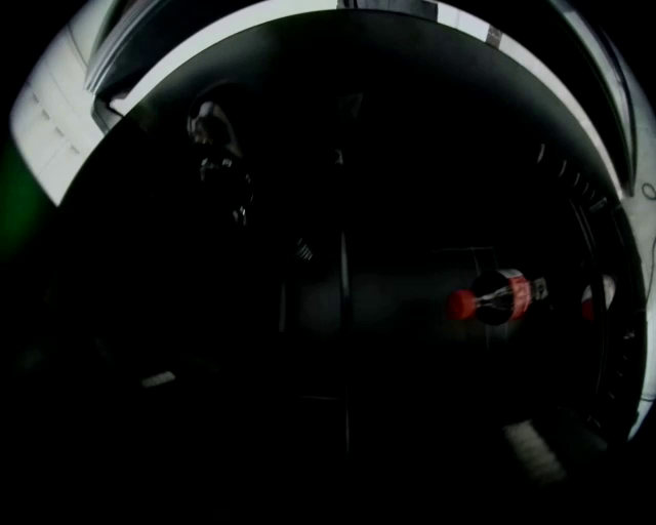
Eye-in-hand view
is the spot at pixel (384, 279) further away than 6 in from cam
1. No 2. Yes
2
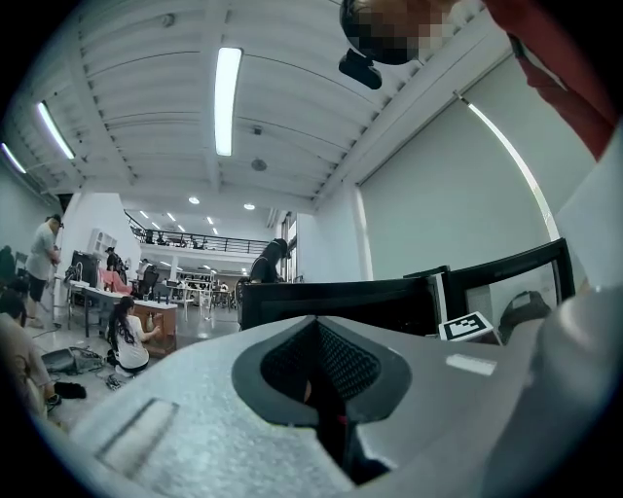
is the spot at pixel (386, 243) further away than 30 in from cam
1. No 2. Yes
2
